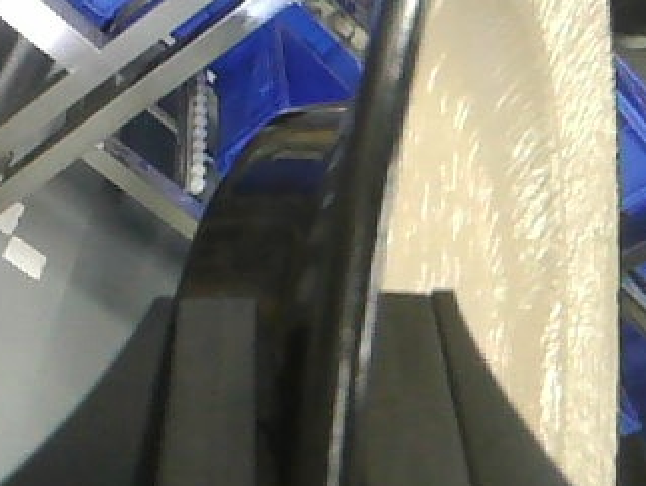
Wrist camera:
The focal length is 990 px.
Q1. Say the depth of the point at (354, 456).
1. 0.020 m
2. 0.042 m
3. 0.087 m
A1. 3

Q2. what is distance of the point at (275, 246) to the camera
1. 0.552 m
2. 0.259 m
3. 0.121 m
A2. 3

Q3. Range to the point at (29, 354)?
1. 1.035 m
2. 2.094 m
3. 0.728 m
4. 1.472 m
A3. 4

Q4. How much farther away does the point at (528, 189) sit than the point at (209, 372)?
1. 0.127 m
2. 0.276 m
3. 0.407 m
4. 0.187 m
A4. 1

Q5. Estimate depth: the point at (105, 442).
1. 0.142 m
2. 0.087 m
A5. 2

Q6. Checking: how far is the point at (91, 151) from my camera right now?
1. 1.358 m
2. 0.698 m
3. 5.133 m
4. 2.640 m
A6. 1

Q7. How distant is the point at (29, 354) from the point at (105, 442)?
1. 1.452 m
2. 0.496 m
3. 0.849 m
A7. 1

